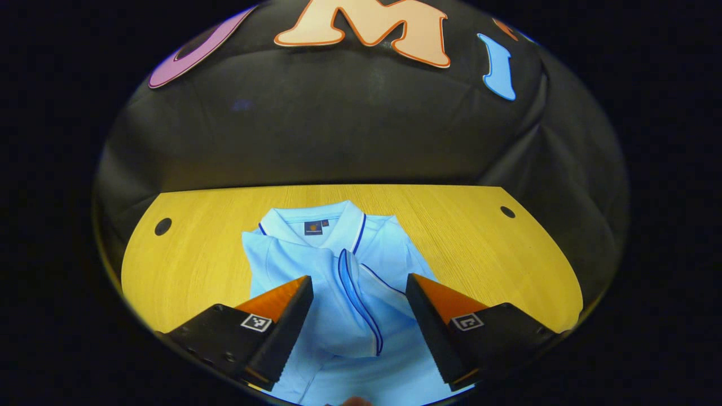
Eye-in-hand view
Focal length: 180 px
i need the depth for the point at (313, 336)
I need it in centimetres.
13.1 centimetres.
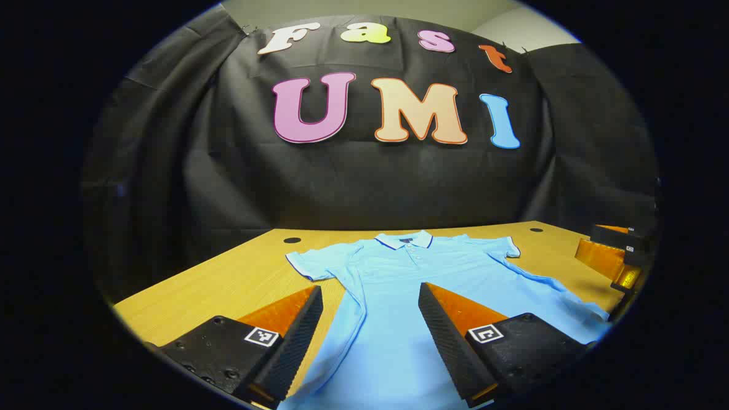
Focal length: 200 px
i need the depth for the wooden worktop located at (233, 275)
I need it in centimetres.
30.0 centimetres.
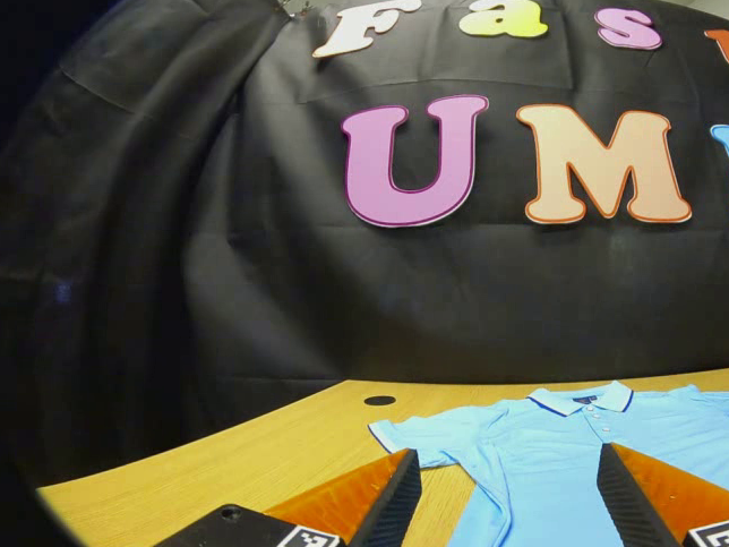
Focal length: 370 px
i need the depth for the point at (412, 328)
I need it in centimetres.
69.0 centimetres.
